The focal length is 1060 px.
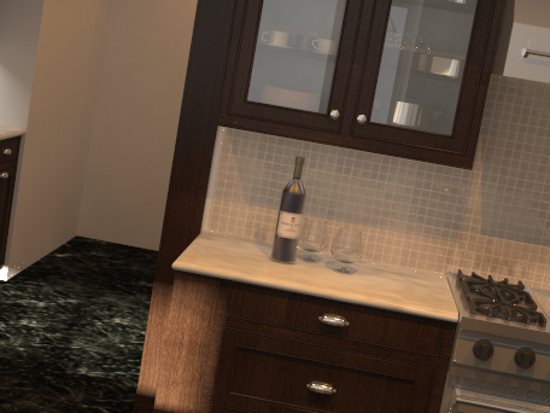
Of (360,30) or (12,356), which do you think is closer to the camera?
(360,30)

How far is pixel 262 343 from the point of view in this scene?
11.5ft

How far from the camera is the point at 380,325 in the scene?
3.47 m

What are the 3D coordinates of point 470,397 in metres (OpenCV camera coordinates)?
(0.63, 0.61, 3.46)

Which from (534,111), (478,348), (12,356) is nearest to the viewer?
(478,348)

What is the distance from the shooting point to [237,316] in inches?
138

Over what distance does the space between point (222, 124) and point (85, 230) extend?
4263 mm

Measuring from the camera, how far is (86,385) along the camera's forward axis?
4.79 m

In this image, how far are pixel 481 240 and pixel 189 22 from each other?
402 centimetres

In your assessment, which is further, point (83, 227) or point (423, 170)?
point (83, 227)

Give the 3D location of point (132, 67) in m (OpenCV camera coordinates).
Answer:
(-1.02, -1.00, 7.59)

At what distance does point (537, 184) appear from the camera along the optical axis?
396 cm

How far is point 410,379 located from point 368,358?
15cm

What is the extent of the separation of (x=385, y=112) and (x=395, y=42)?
0.79ft

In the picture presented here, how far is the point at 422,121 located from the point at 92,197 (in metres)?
4.48

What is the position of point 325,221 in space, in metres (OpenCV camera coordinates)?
(0.18, 0.05, 3.85)

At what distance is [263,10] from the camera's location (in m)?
3.66

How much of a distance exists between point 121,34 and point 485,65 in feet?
14.4

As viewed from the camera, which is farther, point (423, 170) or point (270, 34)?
point (423, 170)

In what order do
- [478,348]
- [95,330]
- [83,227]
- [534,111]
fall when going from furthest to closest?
1. [83,227]
2. [95,330]
3. [534,111]
4. [478,348]

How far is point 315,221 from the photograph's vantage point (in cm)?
379

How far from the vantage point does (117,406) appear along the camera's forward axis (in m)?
4.61

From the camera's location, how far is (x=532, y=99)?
3917 millimetres
